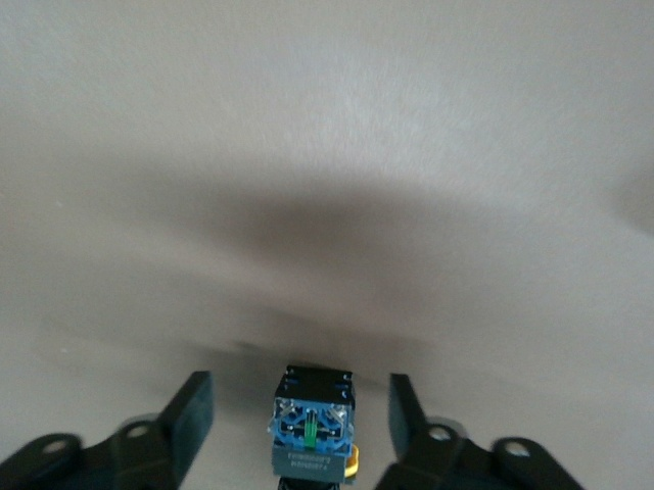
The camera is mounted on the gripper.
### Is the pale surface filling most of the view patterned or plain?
Plain

### What depth does the camera see the spot at pixel x=415, y=61 at? I need it in millimetres. Roughly is fine. Write numbers in words.
One hundred sixty-two millimetres

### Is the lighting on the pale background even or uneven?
Uneven, with soft shadows

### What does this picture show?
A small blue, black and grey object with a yellow part sits between two black gripper fingers against a plain, pale surface.

### how far between the spot at pixel x=485, y=294 and the point at x=312, y=433
I need it in millimetres. Roughly is fine. Write numbers in words.
Ninety-eight millimetres

